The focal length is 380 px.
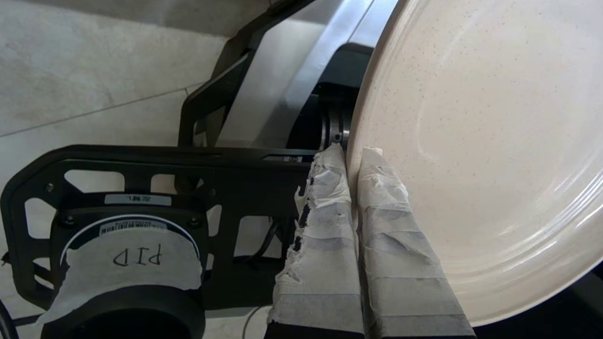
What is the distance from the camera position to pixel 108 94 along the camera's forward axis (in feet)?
2.154

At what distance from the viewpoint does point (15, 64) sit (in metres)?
0.602

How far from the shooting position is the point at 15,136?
25.61 inches

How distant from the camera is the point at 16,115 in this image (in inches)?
25.07

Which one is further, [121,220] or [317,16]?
[317,16]

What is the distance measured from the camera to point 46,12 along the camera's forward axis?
1.904 ft

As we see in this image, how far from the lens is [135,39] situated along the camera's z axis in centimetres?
62.7

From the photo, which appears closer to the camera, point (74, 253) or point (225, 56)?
point (74, 253)

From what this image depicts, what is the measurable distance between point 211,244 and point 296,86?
0.802 ft

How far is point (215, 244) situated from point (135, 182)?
0.260ft

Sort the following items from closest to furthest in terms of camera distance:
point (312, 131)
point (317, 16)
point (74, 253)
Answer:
1. point (74, 253)
2. point (317, 16)
3. point (312, 131)

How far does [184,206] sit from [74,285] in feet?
0.282

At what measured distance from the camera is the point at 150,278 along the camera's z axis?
0.229 meters

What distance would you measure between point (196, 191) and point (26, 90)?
50.7cm

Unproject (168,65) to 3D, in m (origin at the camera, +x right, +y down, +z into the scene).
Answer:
(-0.223, -0.175, 0.661)

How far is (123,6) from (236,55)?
0.791 feet

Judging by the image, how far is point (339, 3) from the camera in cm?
44.3

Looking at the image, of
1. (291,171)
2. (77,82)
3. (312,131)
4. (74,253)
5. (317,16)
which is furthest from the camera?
(77,82)

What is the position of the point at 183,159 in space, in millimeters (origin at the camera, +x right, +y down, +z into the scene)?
(-86, -7, 283)

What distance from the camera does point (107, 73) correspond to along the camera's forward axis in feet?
2.103

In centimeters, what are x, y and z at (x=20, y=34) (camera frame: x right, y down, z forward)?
(-41.4, -19.9, 58.6)

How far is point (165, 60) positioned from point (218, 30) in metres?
0.101
